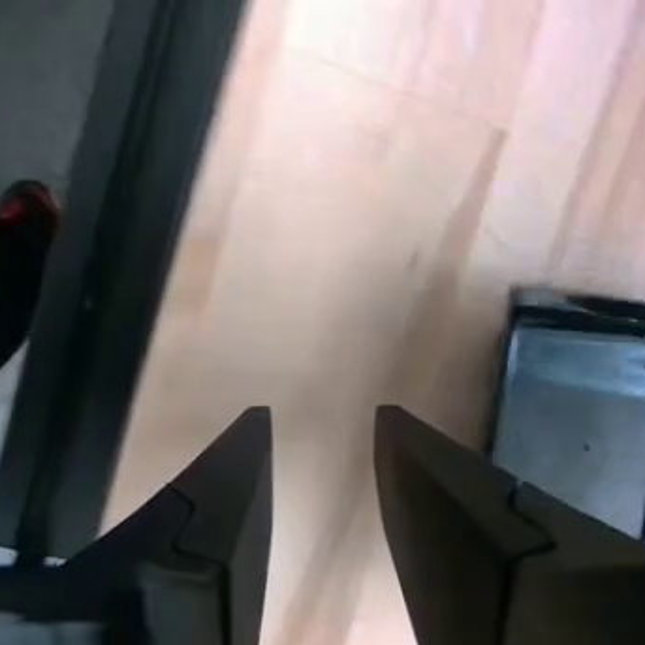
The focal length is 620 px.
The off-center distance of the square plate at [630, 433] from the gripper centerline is 55 mm right.
